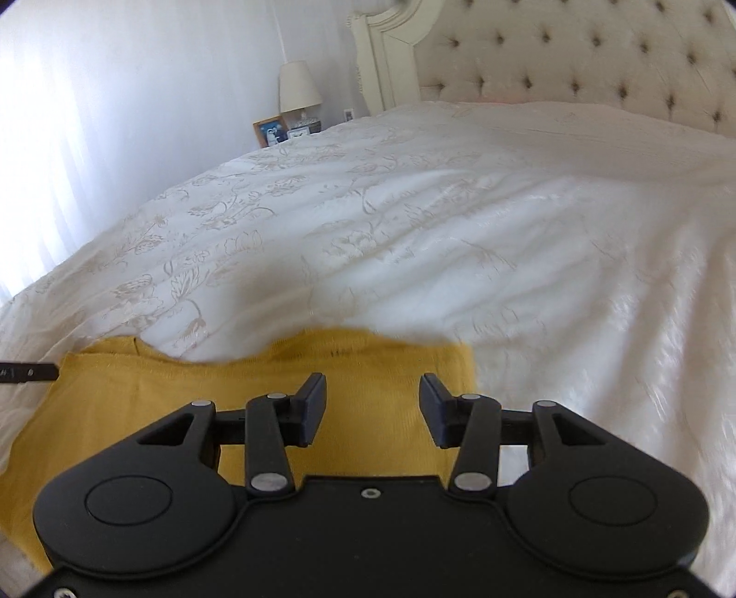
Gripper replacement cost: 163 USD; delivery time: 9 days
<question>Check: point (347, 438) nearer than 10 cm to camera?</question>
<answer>no</answer>
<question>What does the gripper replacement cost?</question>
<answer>163 USD</answer>
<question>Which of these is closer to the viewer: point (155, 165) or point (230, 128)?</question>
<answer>point (155, 165)</answer>
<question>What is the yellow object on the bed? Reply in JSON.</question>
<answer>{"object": "yellow cloth"}</answer>
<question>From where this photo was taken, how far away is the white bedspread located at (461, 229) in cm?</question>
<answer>33.7</answer>
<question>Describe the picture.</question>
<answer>A black gripper is in front of a yellow cloth on a bed with a white patterned cover and a tufted cream headboard, with a lamp and a framed photo in the background.</answer>
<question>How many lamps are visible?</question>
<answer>There is one lamp.</answer>
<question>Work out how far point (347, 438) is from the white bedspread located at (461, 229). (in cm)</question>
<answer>24.1</answer>
